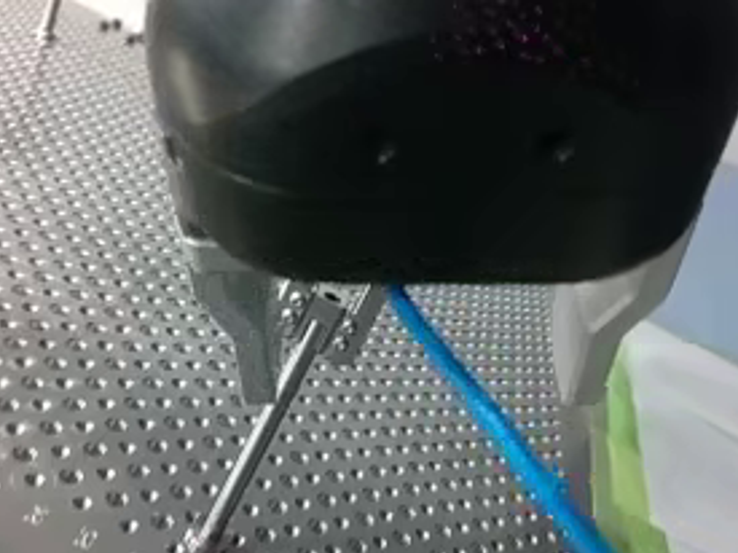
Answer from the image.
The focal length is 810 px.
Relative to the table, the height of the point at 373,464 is zero centimetres.
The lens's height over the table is twenty-four centimetres.
